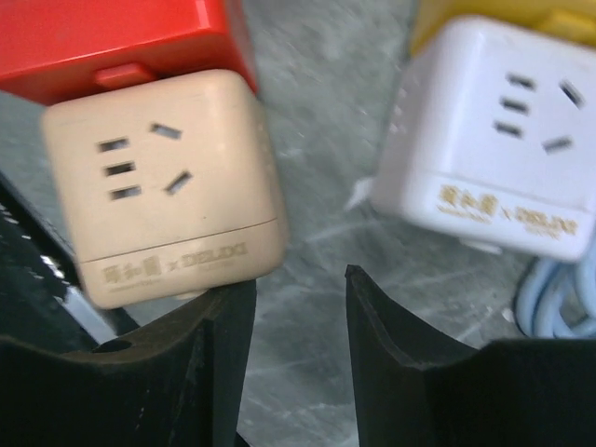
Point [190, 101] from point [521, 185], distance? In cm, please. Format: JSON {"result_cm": 8.9}
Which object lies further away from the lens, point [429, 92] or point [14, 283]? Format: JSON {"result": "point [14, 283]"}
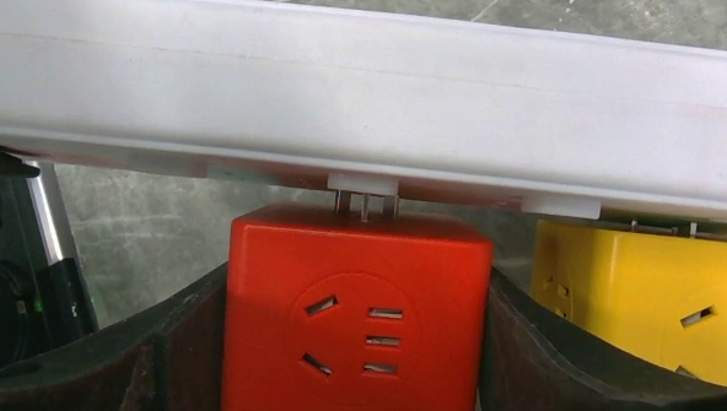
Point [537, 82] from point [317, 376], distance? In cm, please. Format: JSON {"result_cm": 7.4}
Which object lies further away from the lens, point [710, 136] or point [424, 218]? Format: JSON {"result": "point [424, 218]"}
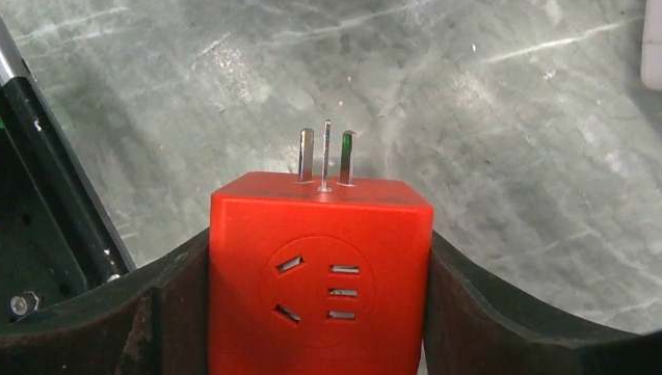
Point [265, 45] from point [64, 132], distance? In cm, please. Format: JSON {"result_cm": 11.7}
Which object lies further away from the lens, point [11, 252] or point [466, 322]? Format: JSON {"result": "point [11, 252]"}
